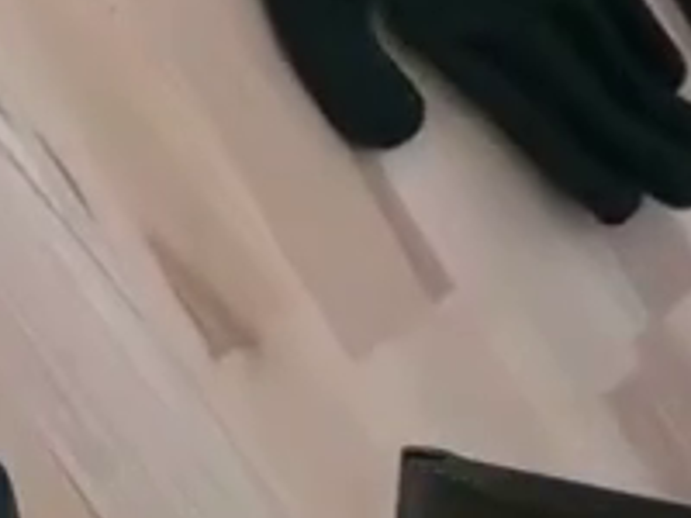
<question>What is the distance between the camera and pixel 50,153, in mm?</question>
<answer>296 millimeters</answer>
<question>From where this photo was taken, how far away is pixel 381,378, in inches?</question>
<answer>13.2 inches</answer>
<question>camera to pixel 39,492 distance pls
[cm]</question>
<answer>27.6 centimeters</answer>
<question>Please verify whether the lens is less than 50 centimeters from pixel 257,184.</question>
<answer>Yes</answer>
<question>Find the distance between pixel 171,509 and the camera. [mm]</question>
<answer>293 millimeters</answer>
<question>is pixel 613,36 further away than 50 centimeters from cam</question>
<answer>No</answer>
